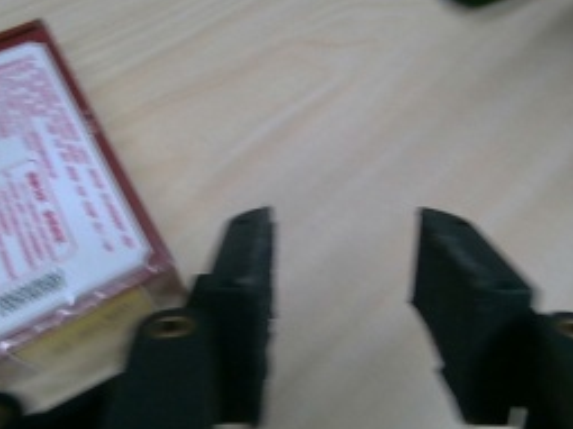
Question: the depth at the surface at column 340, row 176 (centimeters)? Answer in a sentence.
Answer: Looking through the camera, the surface at column 340, row 176 is about 18.3 cm away.

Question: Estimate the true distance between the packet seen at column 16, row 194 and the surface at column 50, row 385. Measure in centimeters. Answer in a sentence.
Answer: Measured point to point, the packet seen at column 16, row 194 and the surface at column 50, row 385 are 5.8 cm apart.

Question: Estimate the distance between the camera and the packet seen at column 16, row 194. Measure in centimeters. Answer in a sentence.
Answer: The distance from the camera to the packet seen at column 16, row 194 is 15.1 cm.

